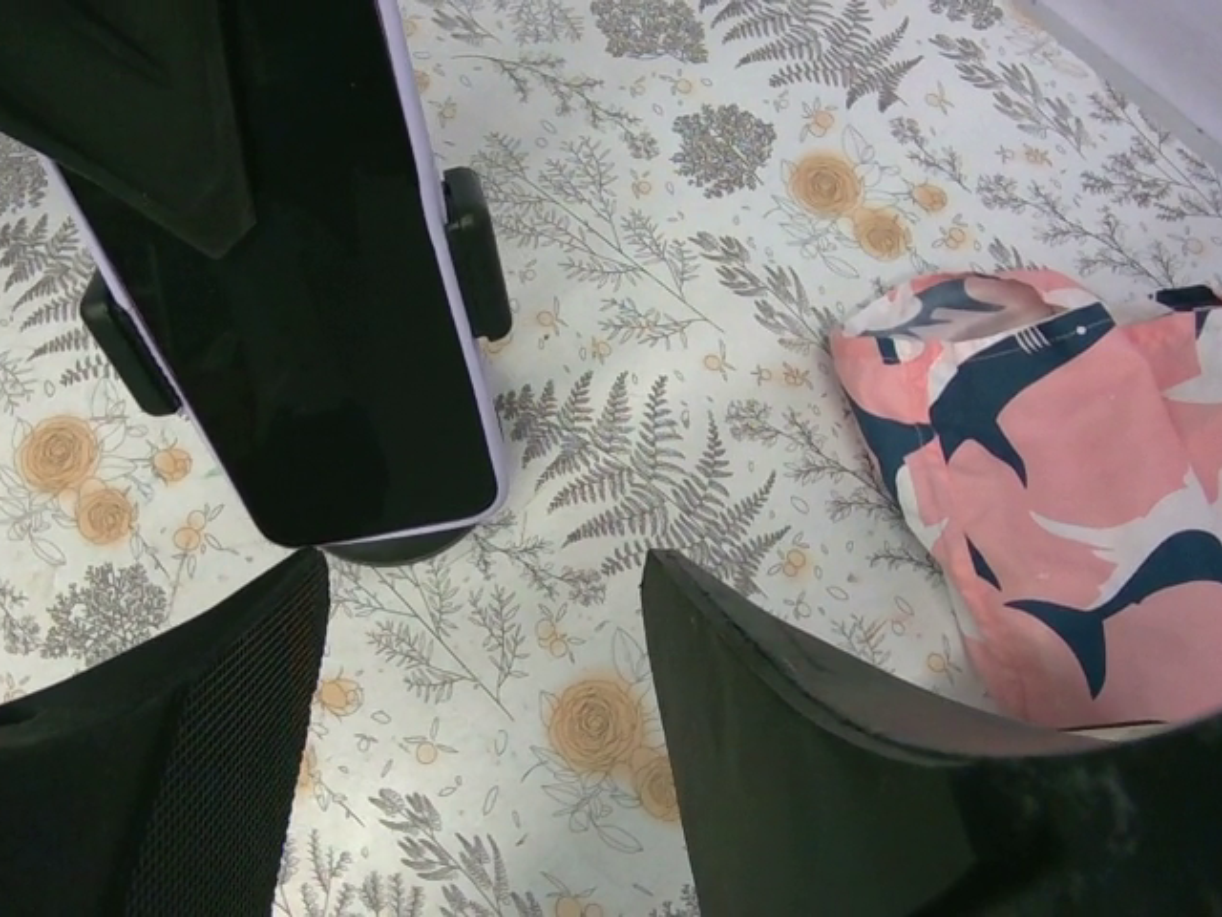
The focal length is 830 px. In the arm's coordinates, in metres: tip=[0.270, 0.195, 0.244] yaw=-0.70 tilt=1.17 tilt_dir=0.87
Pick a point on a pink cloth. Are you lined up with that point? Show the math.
Pink cloth: at (1087, 480)
Going straight down, the gripper lands at: (489, 662)
Error right in the picture ≈ 0.260 m
Error up in the picture ≈ 0.073 m
Picture right, in the arm's axes = (cos(yaw), sin(yaw)) = (cos(-0.70), sin(-0.70)) = (0.765, -0.644)
Picture up, in the arm's axes = (-sin(yaw), cos(yaw)) = (0.644, 0.765)
Move = error right × picture right + error up × picture up = 0.260 × (0.765, -0.644) + 0.073 × (0.644, 0.765) = (0.246, -0.112) m
New position = tip + move = (0.270, 0.195) + (0.246, -0.112) = (0.516, 0.083) m
Length of the move = √(0.246² + (-0.112)²) = 0.270 m
Lined up (within 0.02 m)? 0.270 ≥ 0.02, so no
